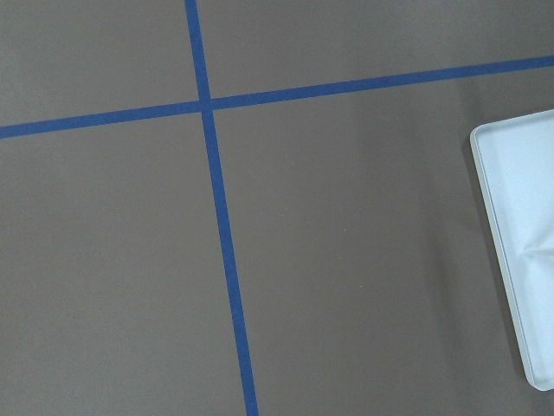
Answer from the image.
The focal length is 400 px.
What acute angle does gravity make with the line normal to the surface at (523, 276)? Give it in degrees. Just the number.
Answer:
0
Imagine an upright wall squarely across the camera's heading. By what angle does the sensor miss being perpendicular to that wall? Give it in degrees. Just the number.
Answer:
5
